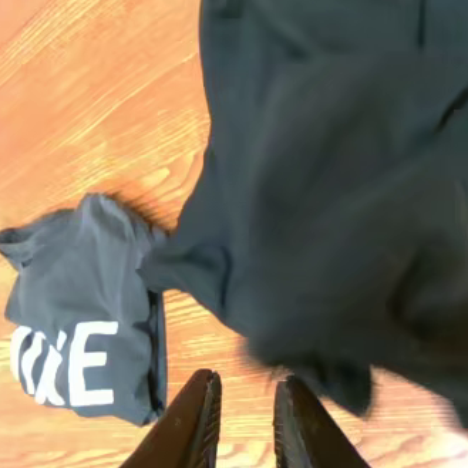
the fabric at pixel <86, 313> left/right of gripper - left
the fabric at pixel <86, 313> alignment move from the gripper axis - left by 18 centimetres; down by 22 centimetres
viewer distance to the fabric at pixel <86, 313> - 49 centimetres
